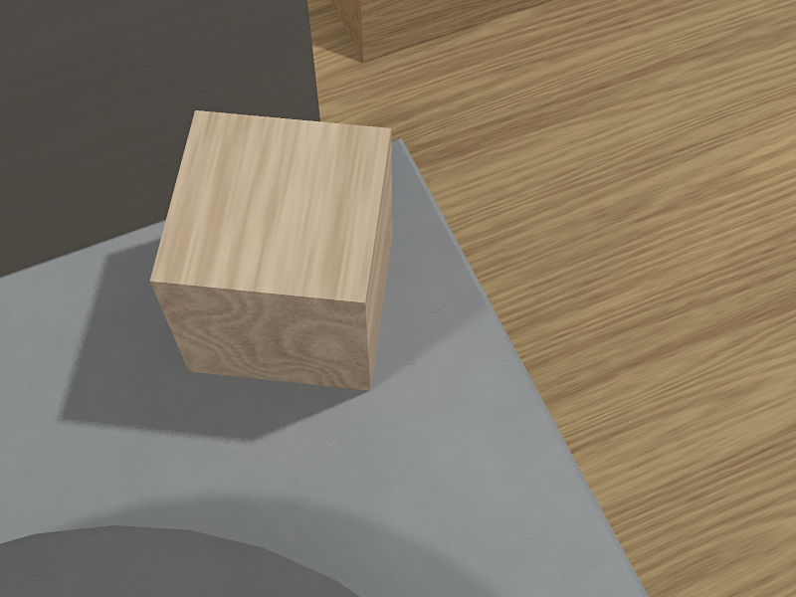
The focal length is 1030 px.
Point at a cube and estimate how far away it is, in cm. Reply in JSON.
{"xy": [278, 249], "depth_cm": 26.7}
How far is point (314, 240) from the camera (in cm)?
26.8
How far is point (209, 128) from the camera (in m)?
0.285
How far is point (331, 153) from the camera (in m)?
0.281
